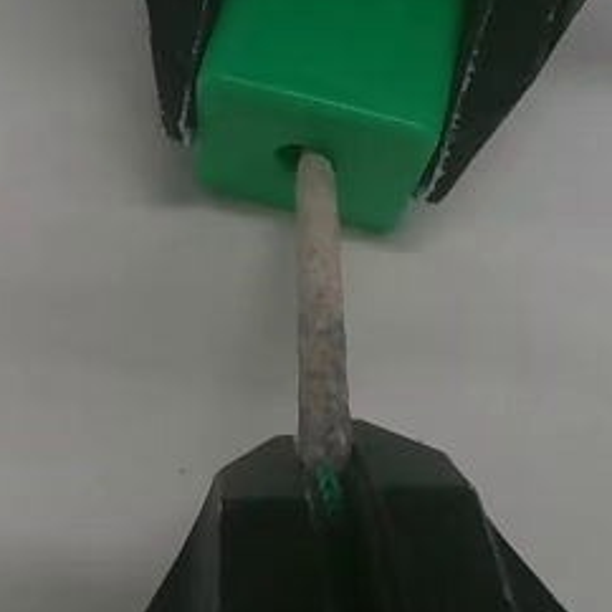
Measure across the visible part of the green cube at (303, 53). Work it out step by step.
True span: about 2.7 cm
Endpoints: (215, 31), (451, 90)
Apparent span = sqrt((451 - 215)^2 + (90 - 31)^2) = 243 px
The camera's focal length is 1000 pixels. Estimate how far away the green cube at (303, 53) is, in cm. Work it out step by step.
Depth = focal length * true span / apparent span = 1000 * 2.7 / 243 = 11.1 cm
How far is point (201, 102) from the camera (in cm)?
11.4
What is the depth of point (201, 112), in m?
0.116
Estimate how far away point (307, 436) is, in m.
0.092
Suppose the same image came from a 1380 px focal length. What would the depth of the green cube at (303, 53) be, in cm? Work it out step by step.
Depth = focal length * true span / apparent span = 1380 * 2.7 / 243 = 15.3 cm
